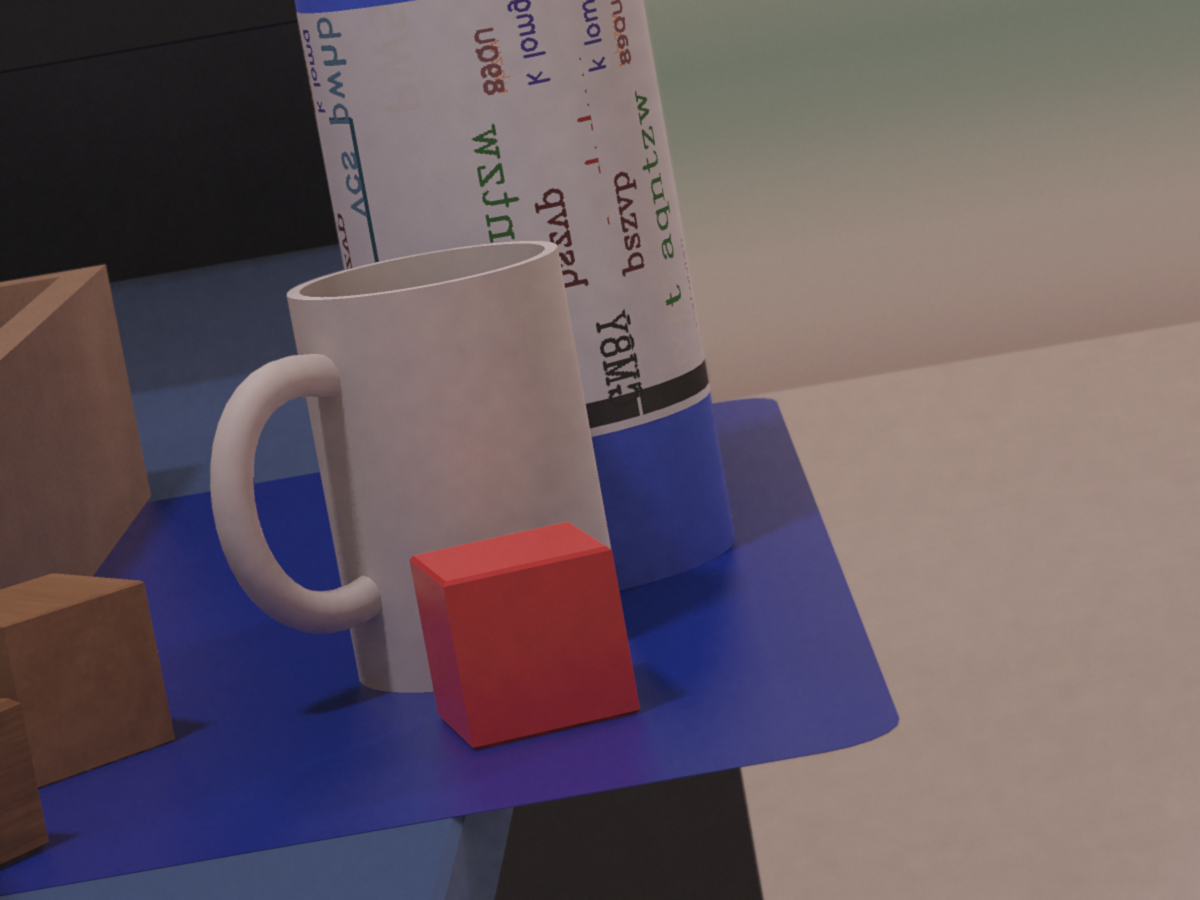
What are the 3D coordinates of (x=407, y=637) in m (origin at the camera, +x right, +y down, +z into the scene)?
(-0.045, 0.044, 0.967)

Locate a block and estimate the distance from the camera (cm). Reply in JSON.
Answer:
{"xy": [82, 672], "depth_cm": 94.6}

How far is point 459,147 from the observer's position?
3.352 feet

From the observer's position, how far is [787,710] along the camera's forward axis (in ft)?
2.922

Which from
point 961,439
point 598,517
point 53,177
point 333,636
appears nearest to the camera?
point 598,517

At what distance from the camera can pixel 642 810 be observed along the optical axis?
194.9cm

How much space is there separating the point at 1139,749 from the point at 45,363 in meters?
2.375

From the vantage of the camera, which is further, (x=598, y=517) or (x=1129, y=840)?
(x=1129, y=840)

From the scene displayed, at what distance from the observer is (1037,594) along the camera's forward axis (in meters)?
4.076

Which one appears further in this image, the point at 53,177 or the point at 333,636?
the point at 53,177

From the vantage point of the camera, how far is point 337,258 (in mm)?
1850

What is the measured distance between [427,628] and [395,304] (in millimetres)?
77

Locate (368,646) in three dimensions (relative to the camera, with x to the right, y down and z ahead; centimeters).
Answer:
(-5.5, 4.7, 97.8)

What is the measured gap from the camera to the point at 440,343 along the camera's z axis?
950 mm

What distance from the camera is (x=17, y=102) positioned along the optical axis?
74.75 inches

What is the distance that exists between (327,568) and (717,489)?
0.426ft

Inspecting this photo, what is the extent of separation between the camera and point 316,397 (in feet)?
3.182

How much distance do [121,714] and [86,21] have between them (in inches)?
20.00
